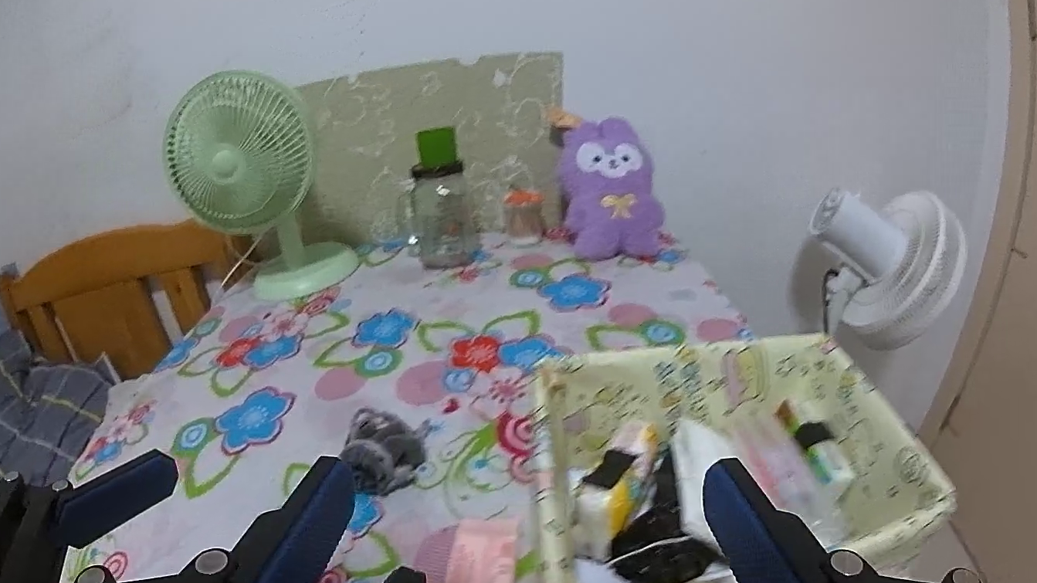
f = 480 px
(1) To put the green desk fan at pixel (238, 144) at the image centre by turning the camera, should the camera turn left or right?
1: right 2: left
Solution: 2
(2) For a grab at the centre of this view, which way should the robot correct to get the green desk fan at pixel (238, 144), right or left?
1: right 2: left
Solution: 2
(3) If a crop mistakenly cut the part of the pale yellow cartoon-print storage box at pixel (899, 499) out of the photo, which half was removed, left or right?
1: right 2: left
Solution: 1
